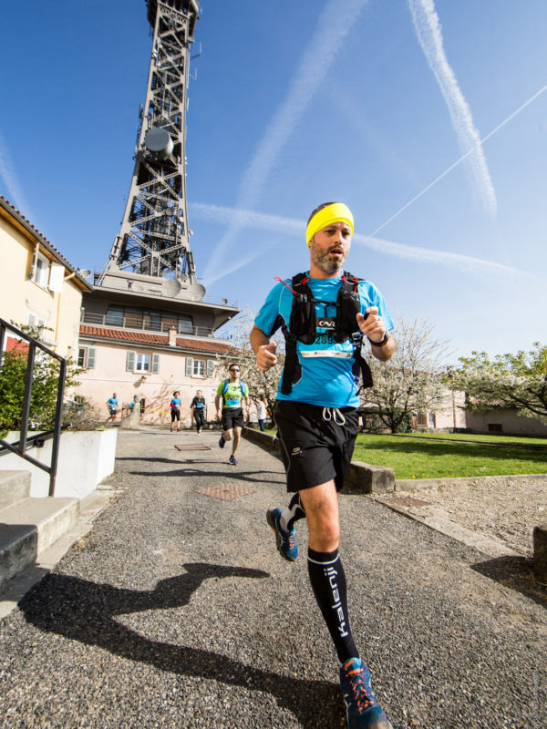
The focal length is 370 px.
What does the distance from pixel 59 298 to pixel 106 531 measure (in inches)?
671

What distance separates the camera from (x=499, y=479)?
6.30 m

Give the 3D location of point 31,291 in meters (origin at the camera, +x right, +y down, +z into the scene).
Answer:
(-9.78, -2.96, 14.80)

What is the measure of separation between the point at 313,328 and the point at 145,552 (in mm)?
2301

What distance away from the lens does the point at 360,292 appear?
2.23m

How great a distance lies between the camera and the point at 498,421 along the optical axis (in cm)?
3862

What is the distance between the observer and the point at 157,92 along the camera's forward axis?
48656mm

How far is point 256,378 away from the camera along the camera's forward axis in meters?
25.6

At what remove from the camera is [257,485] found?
18.6 feet

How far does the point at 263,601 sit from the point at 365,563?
38.7 inches

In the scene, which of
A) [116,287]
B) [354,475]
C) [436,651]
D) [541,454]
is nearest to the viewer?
[436,651]

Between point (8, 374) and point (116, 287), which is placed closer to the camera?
point (8, 374)

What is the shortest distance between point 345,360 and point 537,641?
181cm

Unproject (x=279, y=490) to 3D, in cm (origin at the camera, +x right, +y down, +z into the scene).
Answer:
(9, 185, 536)

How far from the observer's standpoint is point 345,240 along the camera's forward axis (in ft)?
7.19

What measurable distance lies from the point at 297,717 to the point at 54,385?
493cm

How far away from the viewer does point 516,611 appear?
2260 mm

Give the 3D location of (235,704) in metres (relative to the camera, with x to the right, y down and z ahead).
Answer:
(-0.15, 1.34, 1.45)

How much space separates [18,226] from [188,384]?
18293 millimetres

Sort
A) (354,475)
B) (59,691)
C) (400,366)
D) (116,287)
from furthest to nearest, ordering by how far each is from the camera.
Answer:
(116,287) → (400,366) → (354,475) → (59,691)

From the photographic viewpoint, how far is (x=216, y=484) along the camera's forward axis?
18.7ft

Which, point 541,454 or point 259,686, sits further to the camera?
point 541,454
